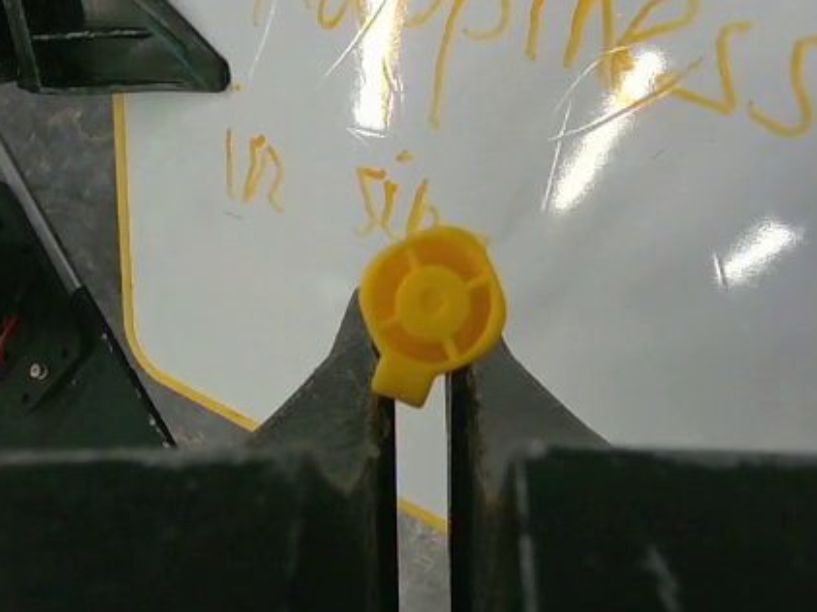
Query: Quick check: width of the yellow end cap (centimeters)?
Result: 1.6 cm
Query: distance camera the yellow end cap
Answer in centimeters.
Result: 8.6 cm
